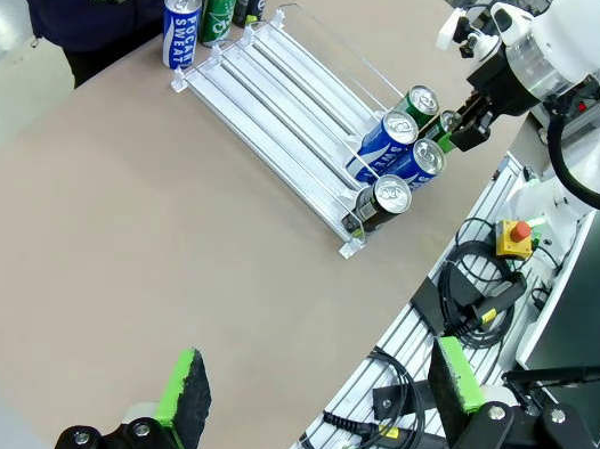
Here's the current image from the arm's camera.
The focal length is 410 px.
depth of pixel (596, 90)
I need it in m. Close to 1.843 m.
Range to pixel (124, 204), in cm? 52.6 cm from the camera.
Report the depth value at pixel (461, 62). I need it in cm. The camera is 82.7 cm from pixel (461, 62).
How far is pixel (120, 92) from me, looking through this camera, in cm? Depth: 57.1 cm.
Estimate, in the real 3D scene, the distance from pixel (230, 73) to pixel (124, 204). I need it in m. I get 0.272 m.
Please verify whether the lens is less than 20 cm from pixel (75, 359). no
